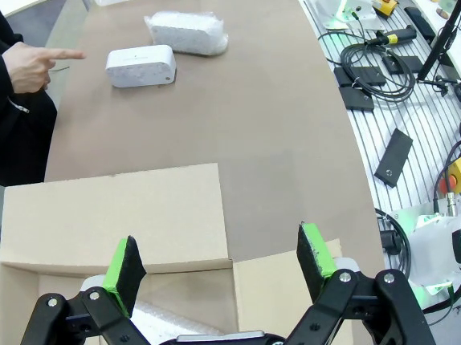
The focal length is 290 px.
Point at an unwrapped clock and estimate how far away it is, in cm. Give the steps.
Position in the image: (142, 66)
Opposite edges: (106, 69), (176, 63)
Size in pixels = √((176 - 106)² + (69 - 63)²) = 70 px
Real size ≈ 13.9 cm
Depth = focal length × real size / size in pixels = 290 × 13.9 / 70 = 57.6 cm
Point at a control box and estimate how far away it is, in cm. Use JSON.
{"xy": [385, 5], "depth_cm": 77.5}
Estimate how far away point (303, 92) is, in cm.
53.9
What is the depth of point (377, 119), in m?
0.656
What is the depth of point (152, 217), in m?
0.346
